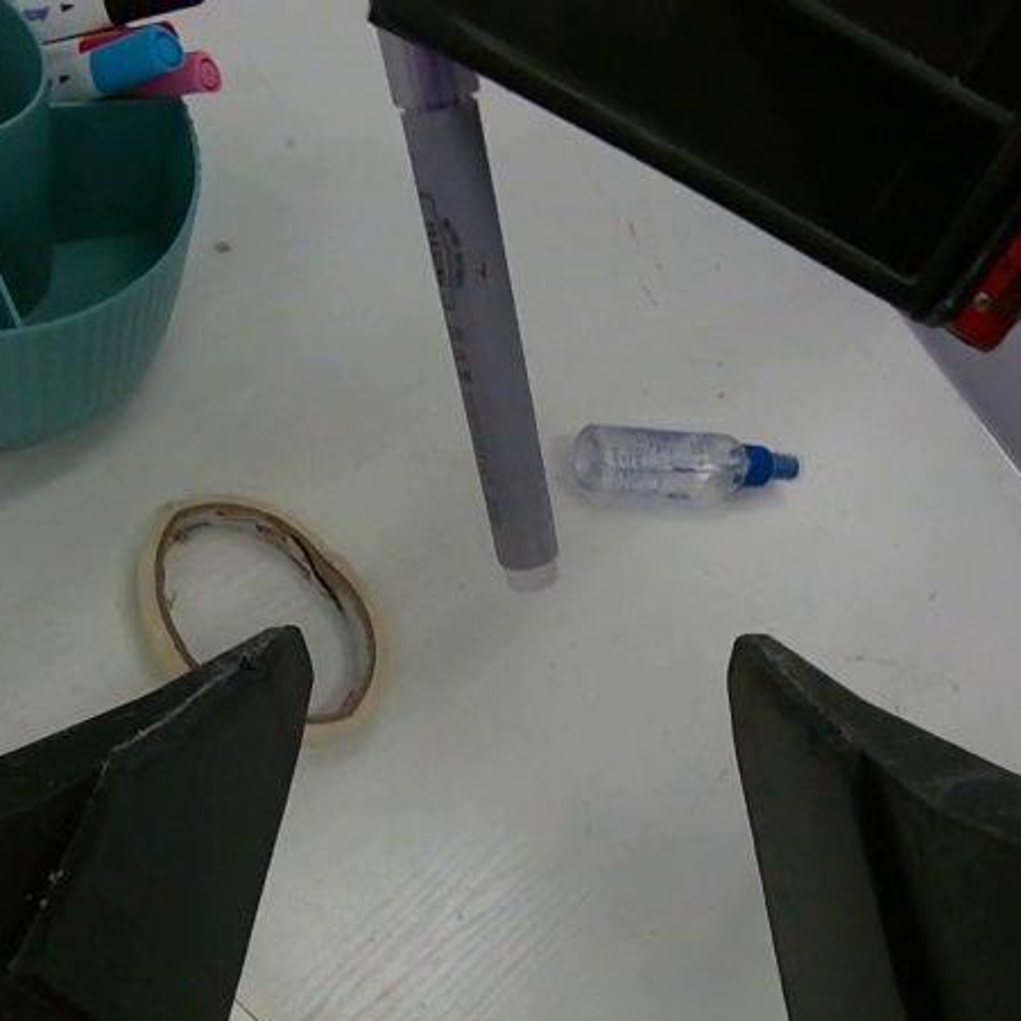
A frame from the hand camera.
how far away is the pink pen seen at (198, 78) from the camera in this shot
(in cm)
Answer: approx. 27cm
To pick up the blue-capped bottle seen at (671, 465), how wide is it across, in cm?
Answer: approx. 4cm
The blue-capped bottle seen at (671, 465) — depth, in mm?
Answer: approx. 432mm
